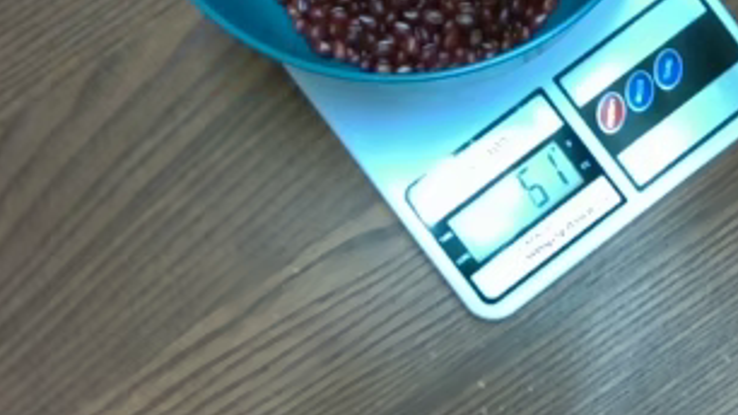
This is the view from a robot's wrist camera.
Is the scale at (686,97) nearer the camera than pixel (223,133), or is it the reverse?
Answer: That's the scale at (686,97).
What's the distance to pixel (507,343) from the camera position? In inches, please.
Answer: About 12.1 in from the camera.
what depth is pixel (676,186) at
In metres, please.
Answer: Maybe 0.303 m.
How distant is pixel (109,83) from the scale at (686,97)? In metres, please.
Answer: My estimate is 0.239 m.
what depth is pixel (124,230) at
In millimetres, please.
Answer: I'd estimate 344 mm.
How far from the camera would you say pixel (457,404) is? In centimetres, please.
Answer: Its depth is about 30.7 cm.
